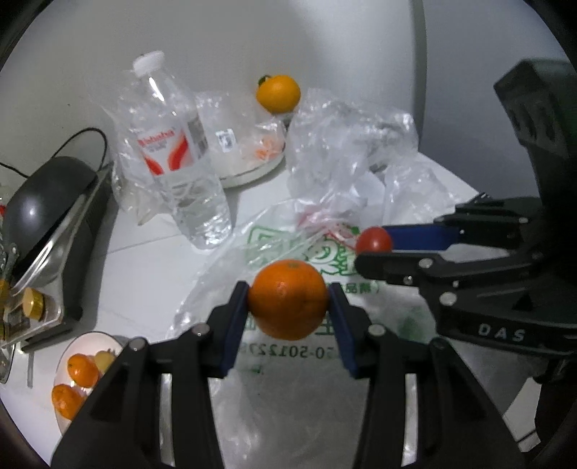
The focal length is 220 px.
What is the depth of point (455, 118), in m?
0.353
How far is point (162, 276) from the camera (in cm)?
23.7
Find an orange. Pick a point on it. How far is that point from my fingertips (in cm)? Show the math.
Where the fingertips would meet: pixel (286, 290), depth ≈ 13.1 cm
Orange: pixel (287, 293), depth ≈ 9.9 cm
Forward = object depth − fingertip depth = 9.9 − 13.1 = -3.2 cm
Right of the fingertips ≈ 0.1 cm
Down from the fingertips ≈ -0.7 cm
Straight-line distance = √(forward² + right² + down²) = √((-3.2)² + 0.1² + (-0.7)²) = 3.3 cm
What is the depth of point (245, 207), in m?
0.307
